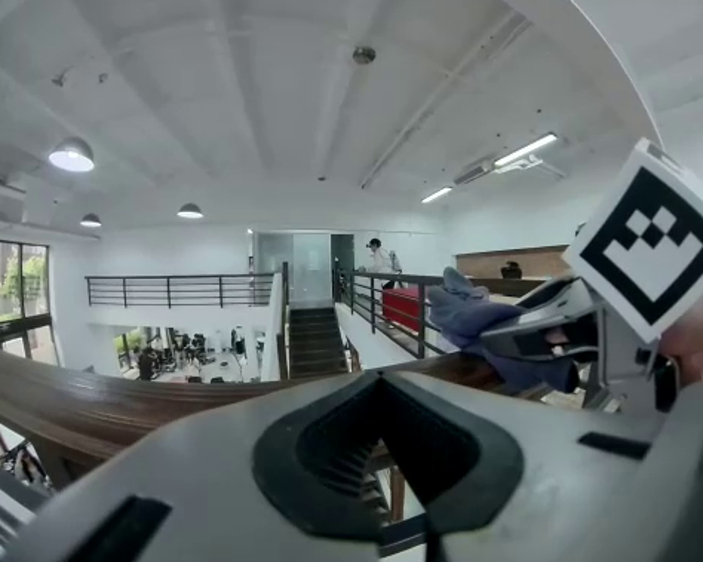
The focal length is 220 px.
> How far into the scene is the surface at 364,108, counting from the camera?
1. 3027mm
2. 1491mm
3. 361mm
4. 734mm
1
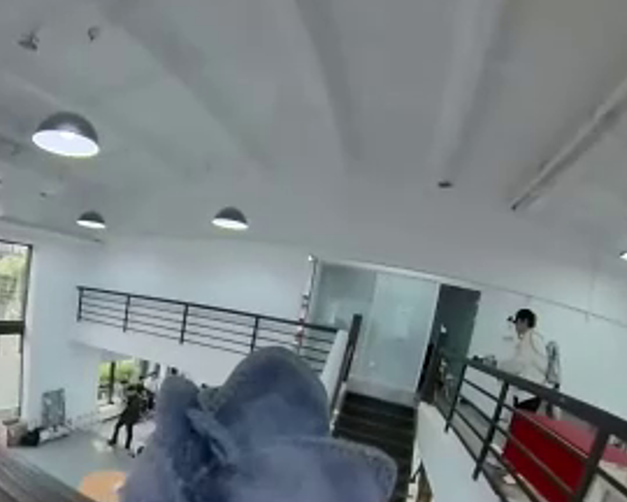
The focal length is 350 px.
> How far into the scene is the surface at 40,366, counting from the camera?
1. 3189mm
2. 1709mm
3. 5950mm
3
